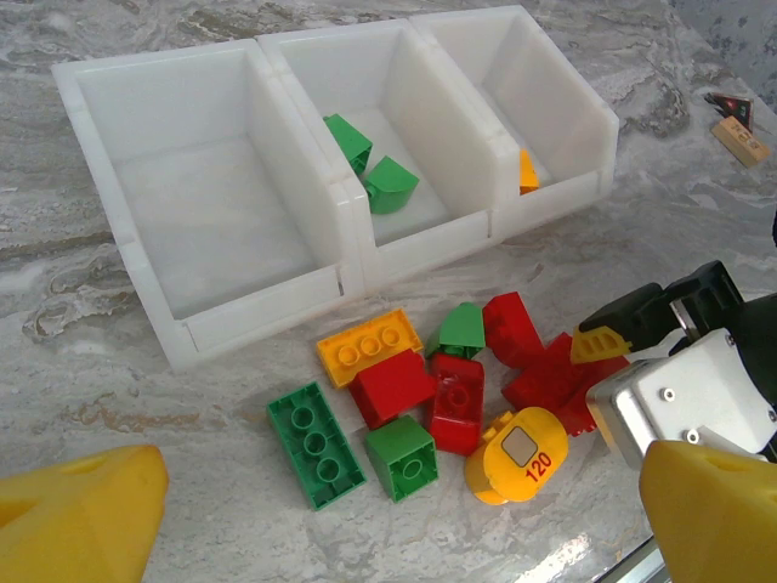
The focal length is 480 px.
[request] With y measured upward from the image's bottom edge, is the y of the long green brick at [317, 443] greater than the y of the orange-yellow brick at [367, 346]? Answer in JSON.
[reply] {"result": "no"}
[request] Sideways bump of the long green brick at [317, 443] with the gripper: trailing edge is right or left, camera view? Answer in JSON.
[reply] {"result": "right"}
